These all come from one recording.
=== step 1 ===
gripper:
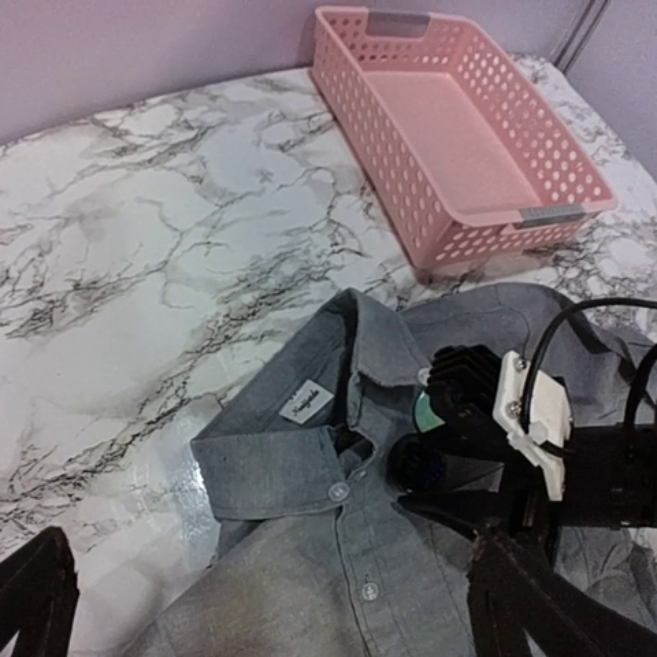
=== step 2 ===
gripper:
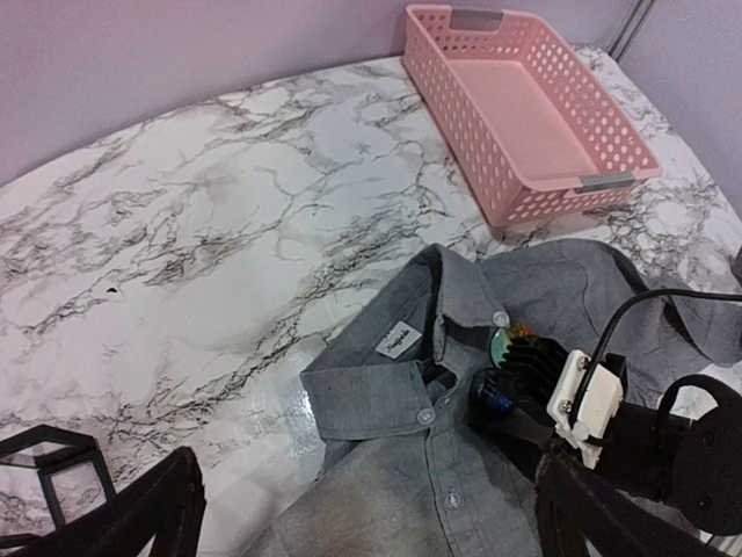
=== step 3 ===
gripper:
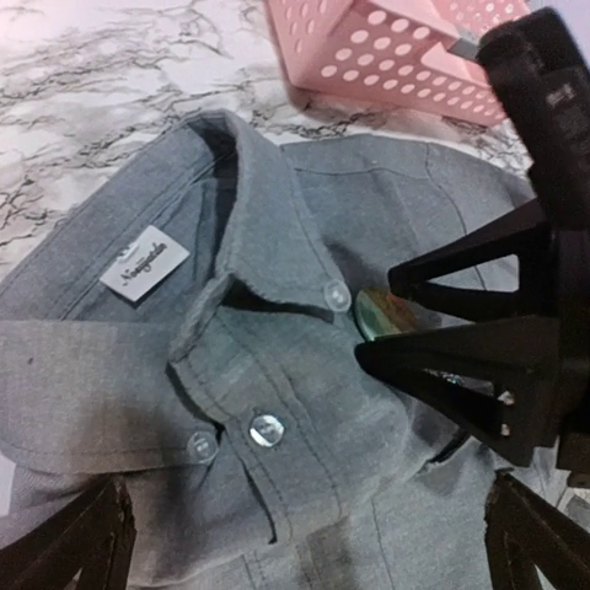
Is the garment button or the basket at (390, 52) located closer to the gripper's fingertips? garment button
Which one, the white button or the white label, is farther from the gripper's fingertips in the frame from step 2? white label
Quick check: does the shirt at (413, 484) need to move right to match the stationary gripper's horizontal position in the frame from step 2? No
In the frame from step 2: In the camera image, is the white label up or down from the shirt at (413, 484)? up
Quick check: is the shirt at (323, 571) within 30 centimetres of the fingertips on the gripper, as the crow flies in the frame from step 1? Yes
